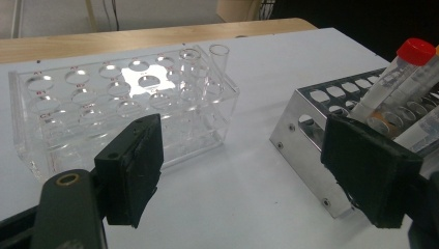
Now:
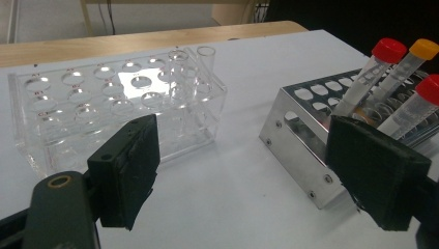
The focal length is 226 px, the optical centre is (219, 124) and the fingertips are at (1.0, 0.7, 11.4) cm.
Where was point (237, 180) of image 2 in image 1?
[247, 185]
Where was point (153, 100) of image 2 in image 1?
[162, 101]
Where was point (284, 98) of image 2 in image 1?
[298, 100]
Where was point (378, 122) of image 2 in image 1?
[400, 128]
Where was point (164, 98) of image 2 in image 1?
[172, 99]
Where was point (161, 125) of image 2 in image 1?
[168, 127]
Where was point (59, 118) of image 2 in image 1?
[62, 120]
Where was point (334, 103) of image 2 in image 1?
[351, 106]
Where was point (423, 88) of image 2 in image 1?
out of view
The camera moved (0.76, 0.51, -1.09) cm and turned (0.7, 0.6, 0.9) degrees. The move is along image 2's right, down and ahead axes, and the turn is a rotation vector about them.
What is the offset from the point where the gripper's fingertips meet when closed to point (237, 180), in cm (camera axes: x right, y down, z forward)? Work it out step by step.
Same point in image 1: (247, 185)
Lens distortion: small
With the camera's turn undone = (247, 185) rotated by (-0.7, -0.6, -0.9) degrees = (246, 187)
Parallax in x = 246 - 237 = 9 px, too small to triangulate
Estimated depth ≈ 22.5 cm
Right of the camera = (x - centre x) · depth / focal length = (237 - 219) · 22.5 / 226 = 1.8 cm
Down from the camera = (y - centre y) · depth / focal length = (180 - 124) · 22.5 / 226 = 5.6 cm
Offset = (right, down, depth) - fingertips = (1.8, 5.6, 22.5) - (1.0, 0.7, 11.4) = (0.8, 4.9, 11.1) cm
Would the fingertips close on that exact spot? no
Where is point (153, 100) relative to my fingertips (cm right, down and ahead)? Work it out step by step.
Same point in image 1: (162, 101)
Lens distortion: small
With the camera's turn undone = (162, 101) rotated by (-0.7, -0.6, -0.9) degrees = (159, 105)
Parallax in x = 159 - 153 = 6 px, too small to triangulate
Estimated depth ≈ 18.2 cm
Right of the camera = (x - centre x) · depth / focal length = (153 - 219) · 18.2 / 226 = -5.3 cm
Down from the camera = (y - centre y) · depth / focal length = (100 - 124) · 18.2 / 226 = -1.9 cm
Offset = (right, down, depth) - fingertips = (-5.3, -1.9, 18.2) - (1.0, 0.7, 11.4) = (-6.3, -2.6, 6.8) cm
Would the fingertips close on that exact spot? no
